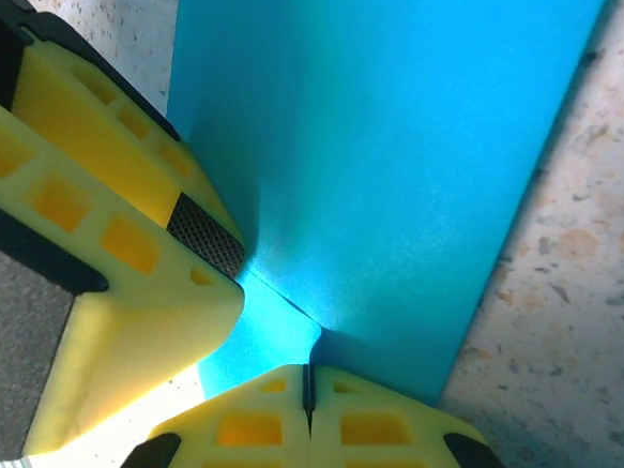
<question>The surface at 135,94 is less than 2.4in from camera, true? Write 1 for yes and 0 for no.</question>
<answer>0</answer>
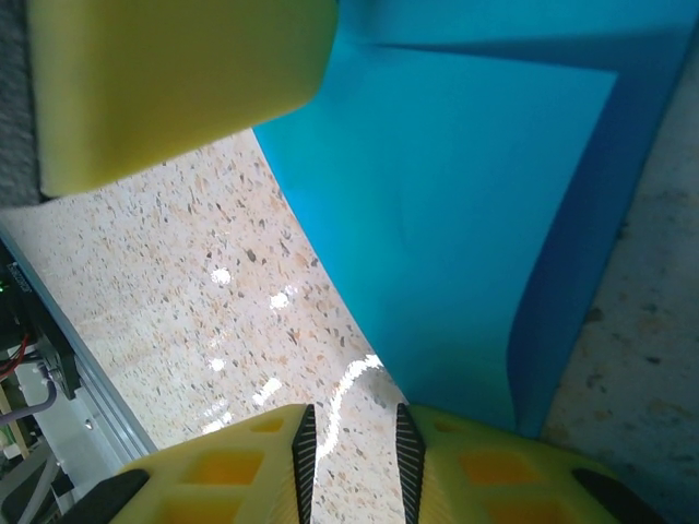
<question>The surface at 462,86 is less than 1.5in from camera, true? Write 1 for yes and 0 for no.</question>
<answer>0</answer>
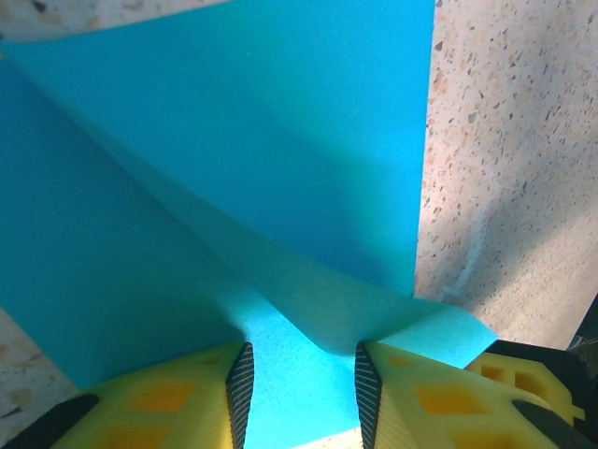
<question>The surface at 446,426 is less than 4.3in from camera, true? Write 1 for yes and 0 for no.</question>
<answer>1</answer>
